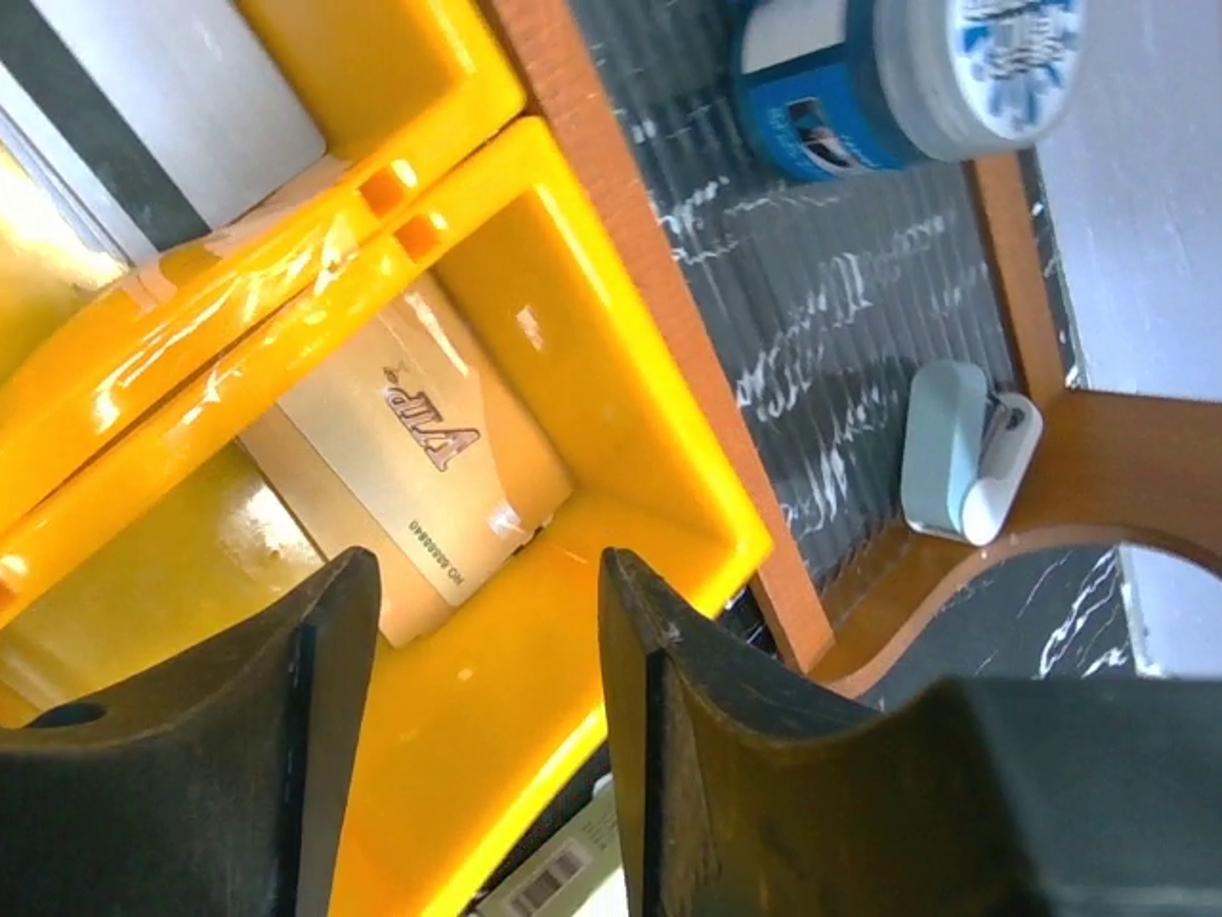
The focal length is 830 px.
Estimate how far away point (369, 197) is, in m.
0.140
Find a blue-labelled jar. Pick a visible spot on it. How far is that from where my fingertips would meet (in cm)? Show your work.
Where the fingertips would meet: pixel (482, 565), depth: about 14.9 cm
Blue-labelled jar: pixel (886, 85), depth: about 21.1 cm
Forward = object depth - fingertip depth = 21.1 - 14.9 = 6.2 cm
Right of the fingertips: about 10.1 cm
Down from the fingertips: about -11.6 cm
Total distance = sqrt(forward^2 + right^2 + down^2) = sqrt(6.2^2 + 10.1^2 + (-11.6)^2) = 16.6 cm
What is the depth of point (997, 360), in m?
0.355
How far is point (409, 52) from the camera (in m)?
0.149
